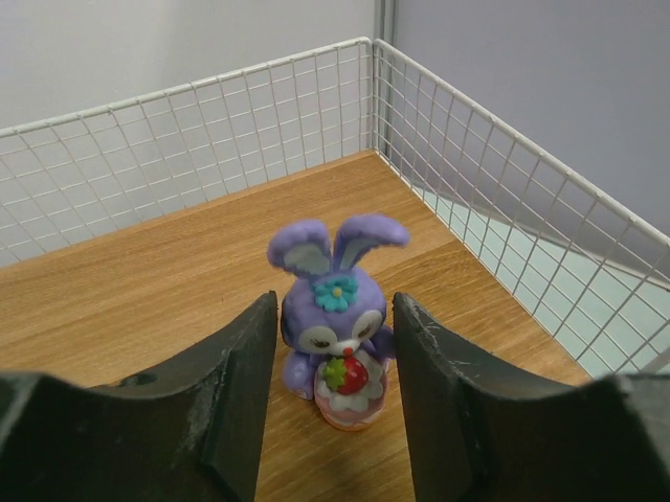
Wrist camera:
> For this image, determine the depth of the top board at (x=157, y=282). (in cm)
approximately 20.4 cm
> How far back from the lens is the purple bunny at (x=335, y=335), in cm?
approximately 13.0 cm
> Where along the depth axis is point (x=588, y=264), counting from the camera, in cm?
approximately 71.7 cm
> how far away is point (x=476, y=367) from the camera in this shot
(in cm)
approximately 8.0 cm
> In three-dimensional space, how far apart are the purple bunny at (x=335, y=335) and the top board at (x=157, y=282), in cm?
approximately 11.7 cm
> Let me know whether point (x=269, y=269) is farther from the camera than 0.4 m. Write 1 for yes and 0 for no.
0
